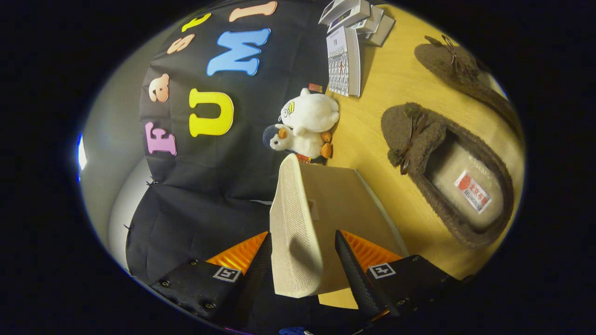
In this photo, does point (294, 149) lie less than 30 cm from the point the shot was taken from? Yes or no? no
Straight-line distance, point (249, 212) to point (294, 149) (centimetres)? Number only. 70.8
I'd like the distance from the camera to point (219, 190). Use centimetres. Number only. 102.7
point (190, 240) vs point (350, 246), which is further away point (190, 240)
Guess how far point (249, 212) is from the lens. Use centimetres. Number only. 96.9
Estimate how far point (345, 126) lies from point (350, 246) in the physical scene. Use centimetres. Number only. 38.0
